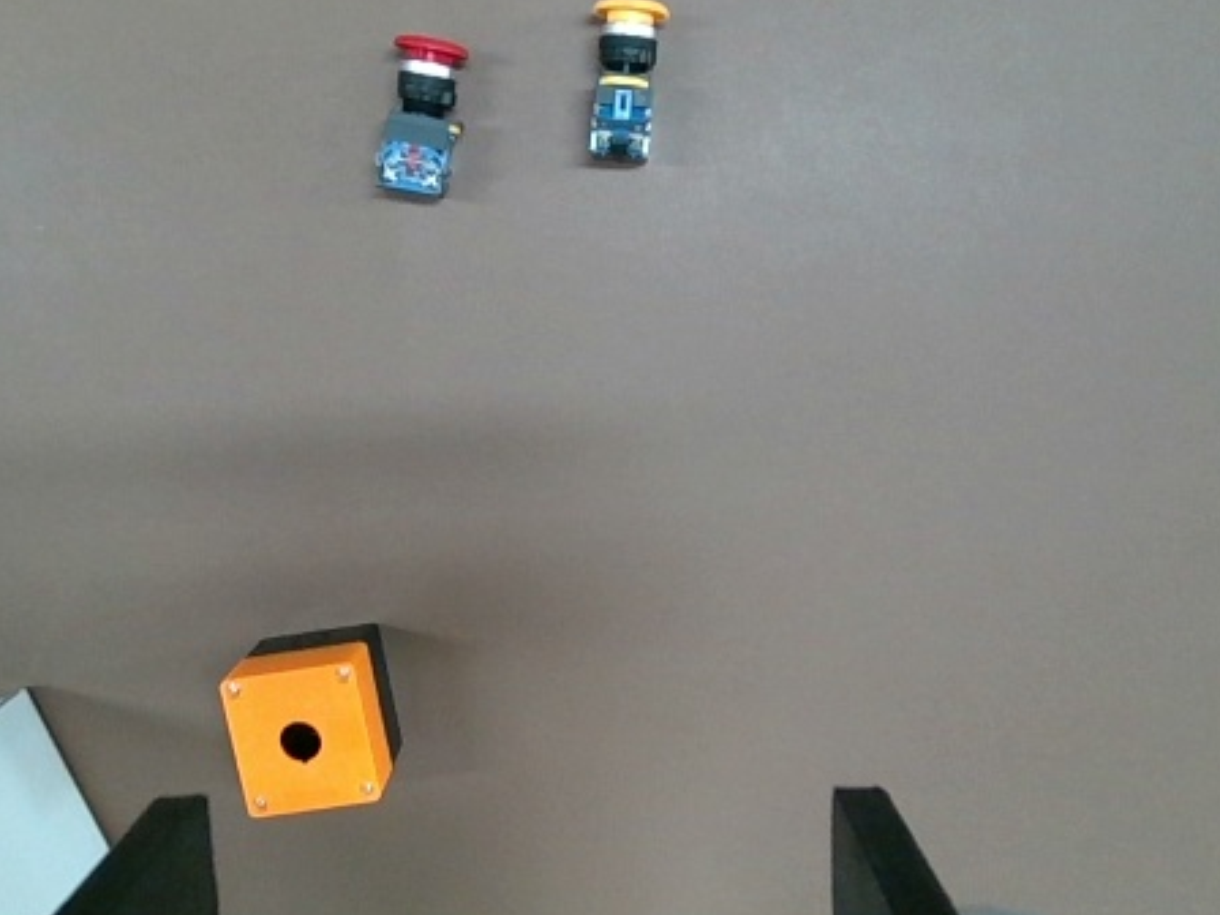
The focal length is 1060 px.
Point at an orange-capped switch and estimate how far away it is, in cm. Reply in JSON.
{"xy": [309, 709], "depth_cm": 54.5}
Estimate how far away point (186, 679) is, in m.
0.608
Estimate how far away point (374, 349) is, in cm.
57.8
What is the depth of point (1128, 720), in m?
0.603
